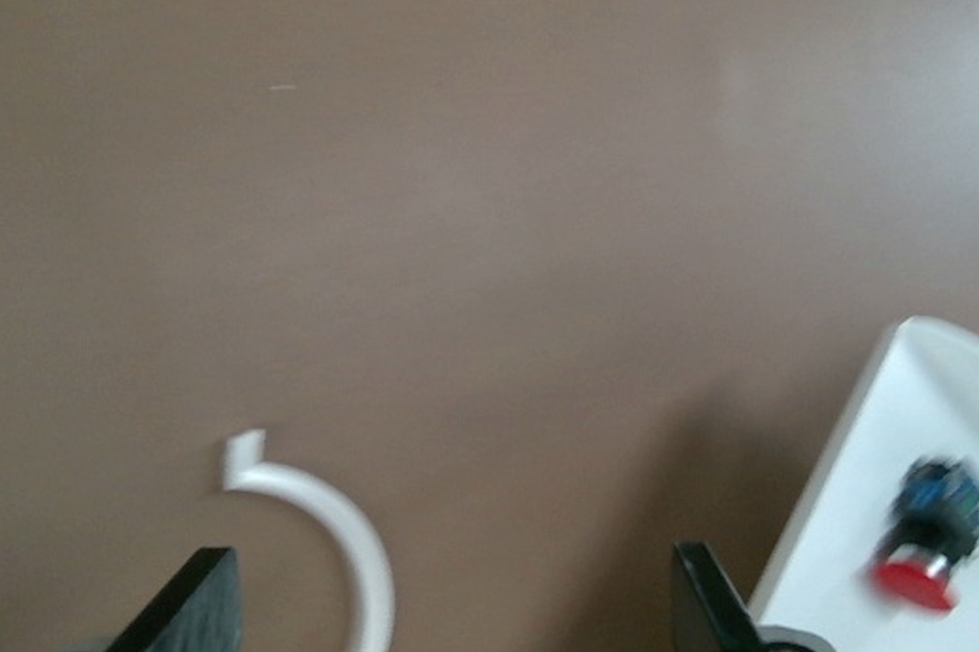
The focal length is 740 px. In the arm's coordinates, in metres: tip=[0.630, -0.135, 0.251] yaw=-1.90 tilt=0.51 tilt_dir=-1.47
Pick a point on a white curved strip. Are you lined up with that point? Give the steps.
White curved strip: at (254, 475)
Spot straight below the gripper: (269, 454)
Gap right in the image ≈ -0.008 m
Gap up in the image ≈ -0.009 m
Image right, in the arm's axes = (cos(yaw), sin(yaw)) = (cos(-1.90), sin(-1.90)) = (-0.323, -0.946)
Image up, in the arm's axes = (-sin(yaw), cos(yaw)) = (0.946, -0.323)
Move = gap right × image right + gap up × image up = -0.008 × (-0.323, -0.946) + (-0.009) × (0.946, -0.323) = (-0.006, 0.010) m
Goal = tip + move = (0.630, -0.135) + (-0.006, 0.010) = (0.624, -0.125) m
Distance to move = √((-0.006)² + 0.010²) = 0.012 m
Lined up (within 0.02 m)? 0.012 < 0.02, so yes
